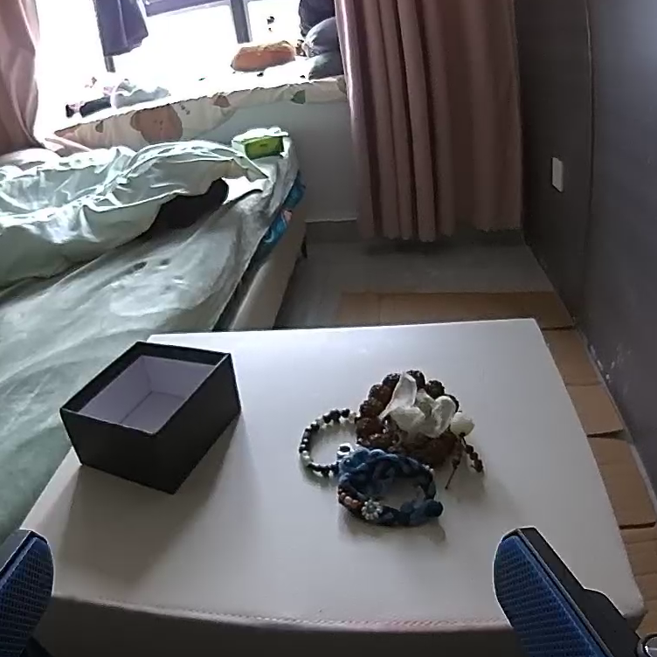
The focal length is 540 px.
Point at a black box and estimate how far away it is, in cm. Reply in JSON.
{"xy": [115, 437], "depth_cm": 39.5}
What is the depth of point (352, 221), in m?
1.96
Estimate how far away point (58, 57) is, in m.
2.15
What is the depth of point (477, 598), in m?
0.28
